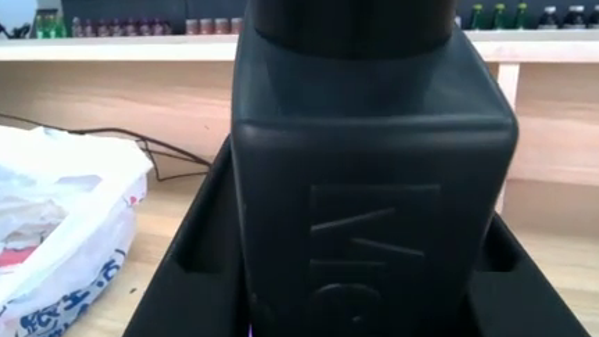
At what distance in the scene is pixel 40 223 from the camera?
466 mm

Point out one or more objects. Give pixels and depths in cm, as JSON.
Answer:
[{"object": "black bottle", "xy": [370, 196], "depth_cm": 5.9}]

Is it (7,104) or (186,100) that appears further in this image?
(7,104)

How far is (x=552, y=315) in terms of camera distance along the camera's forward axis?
0.07m

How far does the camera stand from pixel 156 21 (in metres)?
1.90

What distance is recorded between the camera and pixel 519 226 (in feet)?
1.41

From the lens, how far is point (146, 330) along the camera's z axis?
0.07 metres

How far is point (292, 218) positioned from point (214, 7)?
1974 mm

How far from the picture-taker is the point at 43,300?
1.004 ft

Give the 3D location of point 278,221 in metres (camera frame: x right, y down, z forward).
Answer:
(-0.003, 0.007, 0.062)

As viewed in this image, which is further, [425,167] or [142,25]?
[142,25]

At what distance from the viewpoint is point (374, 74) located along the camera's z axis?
6.1 cm

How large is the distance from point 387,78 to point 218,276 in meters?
0.04

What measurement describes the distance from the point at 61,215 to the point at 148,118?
23.5 cm

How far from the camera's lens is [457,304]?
73 millimetres

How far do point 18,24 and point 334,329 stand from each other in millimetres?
2702

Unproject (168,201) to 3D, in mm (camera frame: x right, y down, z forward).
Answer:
(-150, 39, 522)

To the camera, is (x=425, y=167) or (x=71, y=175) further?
(x=71, y=175)
